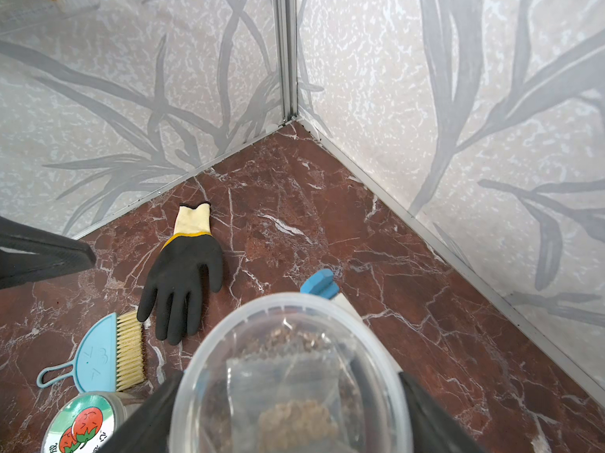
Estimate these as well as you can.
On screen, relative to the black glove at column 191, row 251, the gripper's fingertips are lower.
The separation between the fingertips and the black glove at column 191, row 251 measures 41.2 centimetres.
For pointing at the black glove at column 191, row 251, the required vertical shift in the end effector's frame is down.
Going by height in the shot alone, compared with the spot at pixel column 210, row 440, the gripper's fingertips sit higher.
